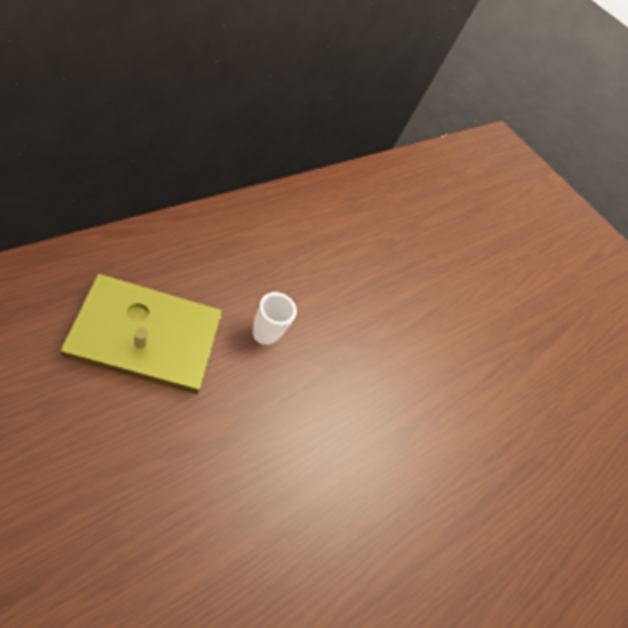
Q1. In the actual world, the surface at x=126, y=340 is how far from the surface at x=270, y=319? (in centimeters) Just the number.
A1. 21

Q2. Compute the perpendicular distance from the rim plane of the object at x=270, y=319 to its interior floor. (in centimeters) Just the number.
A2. 7

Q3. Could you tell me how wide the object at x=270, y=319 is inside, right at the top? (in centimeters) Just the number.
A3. 4

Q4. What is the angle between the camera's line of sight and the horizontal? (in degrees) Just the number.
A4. 53

